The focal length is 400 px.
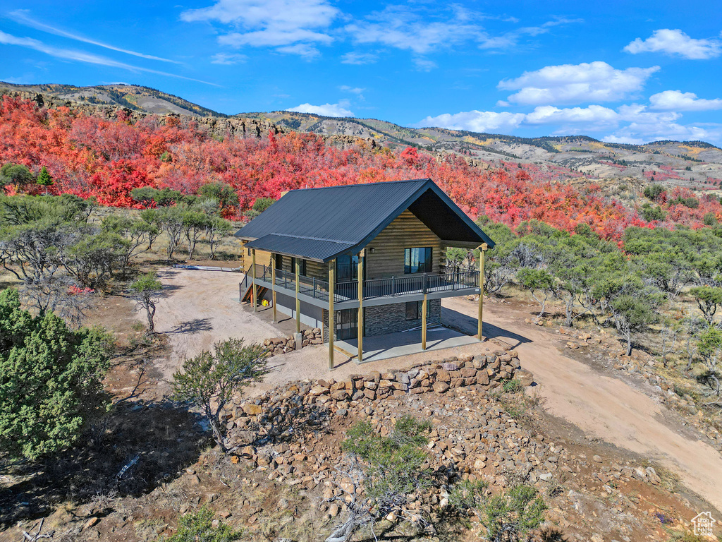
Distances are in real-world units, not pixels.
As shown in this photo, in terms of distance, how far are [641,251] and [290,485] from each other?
44.2 metres

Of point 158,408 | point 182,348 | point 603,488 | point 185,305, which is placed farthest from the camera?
point 185,305

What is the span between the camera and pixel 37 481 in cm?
1091

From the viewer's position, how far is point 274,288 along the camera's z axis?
71.8 ft

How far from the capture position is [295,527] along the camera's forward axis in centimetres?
999

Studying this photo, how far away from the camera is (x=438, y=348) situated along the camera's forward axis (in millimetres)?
19359

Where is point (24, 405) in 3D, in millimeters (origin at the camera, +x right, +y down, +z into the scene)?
(-8040, 3208, 9484)

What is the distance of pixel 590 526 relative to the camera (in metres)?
10.9

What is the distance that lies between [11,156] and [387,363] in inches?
2826

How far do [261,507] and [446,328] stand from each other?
14.7m

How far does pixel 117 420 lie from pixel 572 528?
14.6 m

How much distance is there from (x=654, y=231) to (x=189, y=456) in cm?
6208

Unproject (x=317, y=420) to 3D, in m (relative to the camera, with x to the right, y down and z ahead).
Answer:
(-1.56, 5.36, 14.27)

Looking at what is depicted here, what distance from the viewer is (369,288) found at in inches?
723

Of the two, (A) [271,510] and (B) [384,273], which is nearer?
(A) [271,510]

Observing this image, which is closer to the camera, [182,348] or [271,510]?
[271,510]

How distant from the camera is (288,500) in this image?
1092cm

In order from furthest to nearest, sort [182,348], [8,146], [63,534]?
[8,146]
[182,348]
[63,534]

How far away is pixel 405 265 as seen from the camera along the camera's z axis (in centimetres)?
2109

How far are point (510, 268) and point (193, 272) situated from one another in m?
28.6

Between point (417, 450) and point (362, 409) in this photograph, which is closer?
point (417, 450)

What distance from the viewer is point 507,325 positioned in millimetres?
26656

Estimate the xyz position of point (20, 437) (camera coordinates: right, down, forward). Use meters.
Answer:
(-8.10, 3.97, 9.45)
